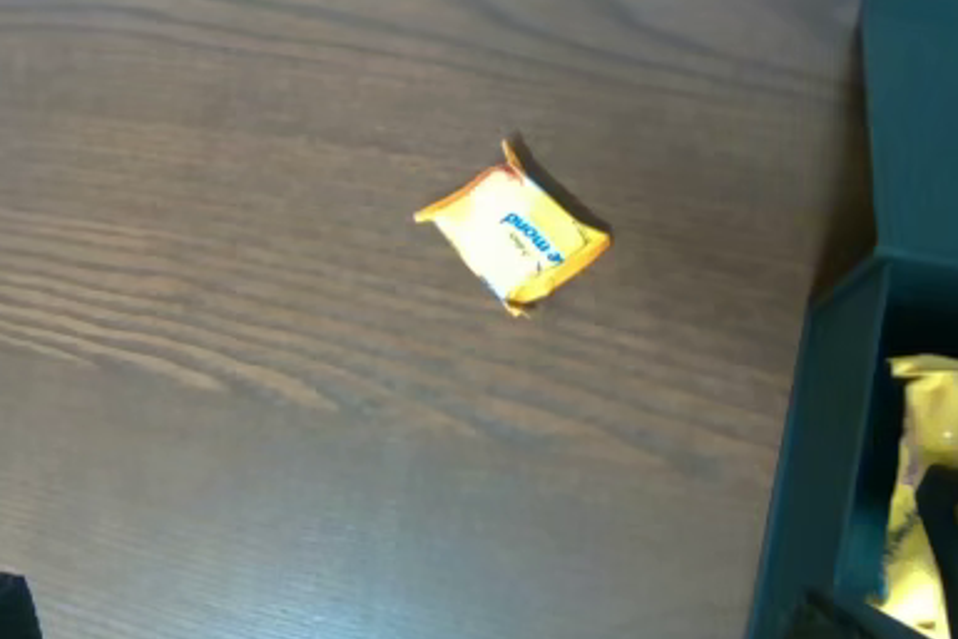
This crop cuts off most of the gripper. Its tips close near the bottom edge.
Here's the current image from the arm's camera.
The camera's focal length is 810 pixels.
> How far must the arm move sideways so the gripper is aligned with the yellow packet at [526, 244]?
0.059 m right
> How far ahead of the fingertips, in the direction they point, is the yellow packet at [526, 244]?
0.291 m
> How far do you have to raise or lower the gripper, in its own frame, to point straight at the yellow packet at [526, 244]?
0.057 m down
